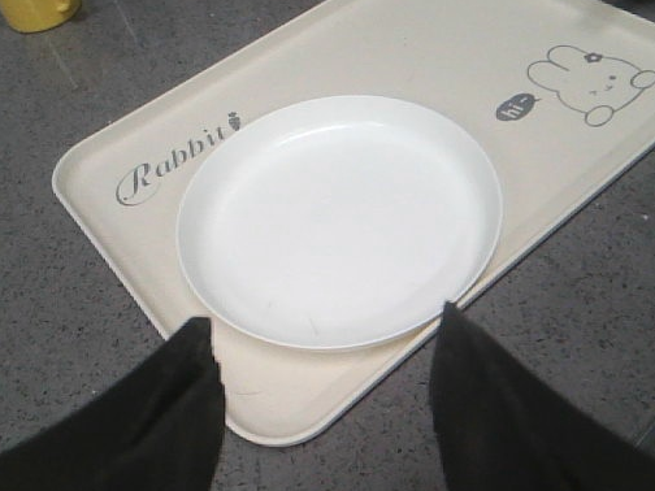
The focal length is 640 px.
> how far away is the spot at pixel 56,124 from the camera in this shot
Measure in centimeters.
The camera is 47.2 centimeters from the spot at pixel 56,124.
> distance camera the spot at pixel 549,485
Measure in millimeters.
I'd estimate 75 millimeters.
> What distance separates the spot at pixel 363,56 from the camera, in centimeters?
Its depth is about 46.9 centimeters.
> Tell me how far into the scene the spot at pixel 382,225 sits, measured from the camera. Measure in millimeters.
That's 367 millimeters.
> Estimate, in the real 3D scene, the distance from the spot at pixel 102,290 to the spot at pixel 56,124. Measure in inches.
Estimated: 6.6 inches.
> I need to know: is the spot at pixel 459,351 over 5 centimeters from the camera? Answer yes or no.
Yes
